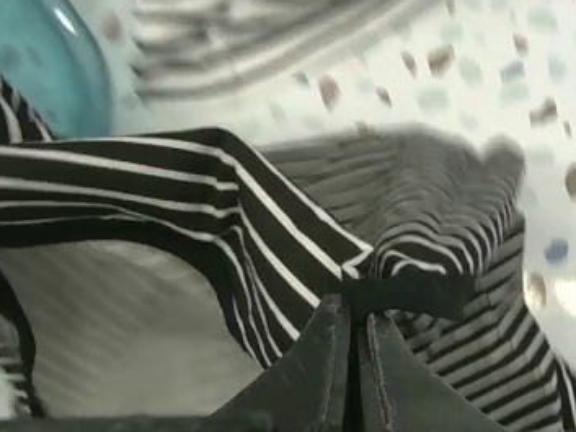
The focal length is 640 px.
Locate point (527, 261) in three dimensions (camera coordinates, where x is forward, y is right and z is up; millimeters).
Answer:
(366, 142, -27)

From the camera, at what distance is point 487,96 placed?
1.298 ft

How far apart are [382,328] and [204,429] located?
8.5 centimetres

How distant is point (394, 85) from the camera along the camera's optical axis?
0.407m

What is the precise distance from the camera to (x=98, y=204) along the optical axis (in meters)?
0.196

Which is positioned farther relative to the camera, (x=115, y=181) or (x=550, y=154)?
(x=550, y=154)

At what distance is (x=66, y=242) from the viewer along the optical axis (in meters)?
0.211

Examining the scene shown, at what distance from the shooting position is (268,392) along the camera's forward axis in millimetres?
89

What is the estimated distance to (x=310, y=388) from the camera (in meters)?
0.089

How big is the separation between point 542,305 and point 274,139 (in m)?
0.192

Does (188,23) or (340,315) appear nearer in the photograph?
(340,315)

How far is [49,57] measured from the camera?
0.447 m

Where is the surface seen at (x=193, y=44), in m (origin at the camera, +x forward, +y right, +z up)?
(0.412, -0.058, 0.106)

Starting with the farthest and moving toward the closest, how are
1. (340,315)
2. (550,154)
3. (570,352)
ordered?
1. (550,154)
2. (570,352)
3. (340,315)

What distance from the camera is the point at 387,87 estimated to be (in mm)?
407

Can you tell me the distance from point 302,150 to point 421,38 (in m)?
0.116

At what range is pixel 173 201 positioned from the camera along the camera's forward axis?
0.201 meters

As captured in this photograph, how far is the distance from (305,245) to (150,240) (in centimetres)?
6.6

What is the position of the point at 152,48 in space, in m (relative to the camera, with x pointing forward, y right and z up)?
(0.395, -0.079, 0.099)

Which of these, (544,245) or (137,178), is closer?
(137,178)

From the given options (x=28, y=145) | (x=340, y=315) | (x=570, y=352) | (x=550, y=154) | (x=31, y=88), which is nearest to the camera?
(x=340, y=315)

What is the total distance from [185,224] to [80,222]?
0.101 ft

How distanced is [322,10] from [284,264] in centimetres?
28.0
